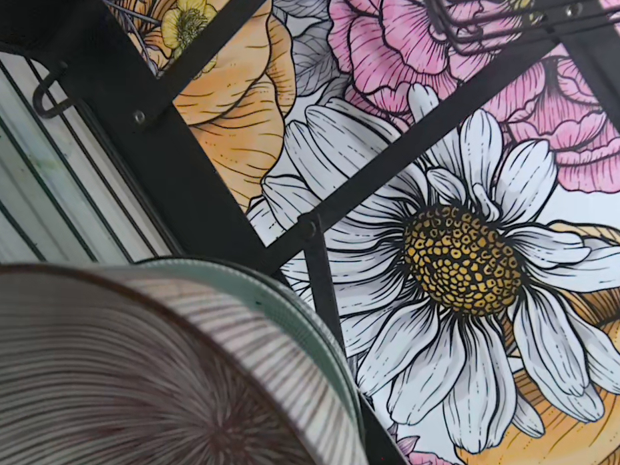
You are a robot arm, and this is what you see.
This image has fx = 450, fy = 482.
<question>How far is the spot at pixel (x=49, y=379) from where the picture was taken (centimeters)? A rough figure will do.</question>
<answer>12 centimeters.</answer>
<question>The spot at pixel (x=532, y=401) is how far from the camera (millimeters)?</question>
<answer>357 millimeters.</answer>
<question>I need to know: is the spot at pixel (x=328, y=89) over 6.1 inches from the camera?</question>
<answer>Yes.</answer>
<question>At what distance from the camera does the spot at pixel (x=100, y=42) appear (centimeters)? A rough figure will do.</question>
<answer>25 centimeters.</answer>
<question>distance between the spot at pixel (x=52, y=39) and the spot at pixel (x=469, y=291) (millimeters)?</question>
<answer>316 millimeters.</answer>
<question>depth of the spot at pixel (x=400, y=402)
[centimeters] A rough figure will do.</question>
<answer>40 centimeters.</answer>
